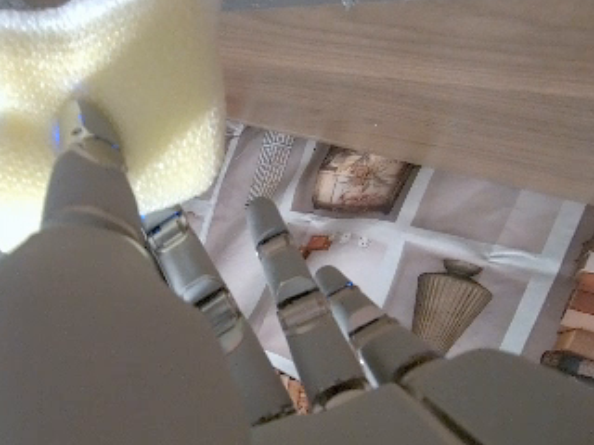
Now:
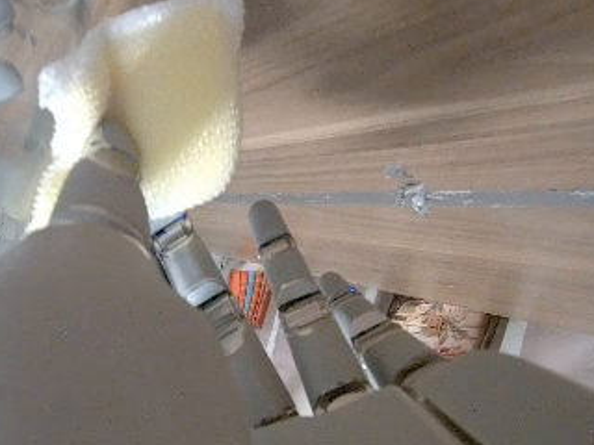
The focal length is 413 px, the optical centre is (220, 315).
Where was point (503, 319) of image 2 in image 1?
[417, 167]
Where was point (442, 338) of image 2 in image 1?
[365, 186]
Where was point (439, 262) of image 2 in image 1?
[365, 90]
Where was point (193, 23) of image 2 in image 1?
moved
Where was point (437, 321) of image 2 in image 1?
[363, 171]
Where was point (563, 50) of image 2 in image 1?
out of view
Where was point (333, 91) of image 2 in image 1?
out of view
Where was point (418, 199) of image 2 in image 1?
out of view
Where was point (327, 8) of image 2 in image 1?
out of view
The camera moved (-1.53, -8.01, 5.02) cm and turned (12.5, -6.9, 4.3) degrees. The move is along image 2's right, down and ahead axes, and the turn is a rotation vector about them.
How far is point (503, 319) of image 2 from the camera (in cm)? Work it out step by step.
Match in image 1: (417, 167)
Lens distortion: small, but non-square pixels can throw off triangulation
Depth ≈ 44.8 cm
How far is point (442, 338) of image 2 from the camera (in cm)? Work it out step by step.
Match in image 1: (365, 186)
Lens distortion: small, but non-square pixels can throw off triangulation
Depth ≈ 49.6 cm
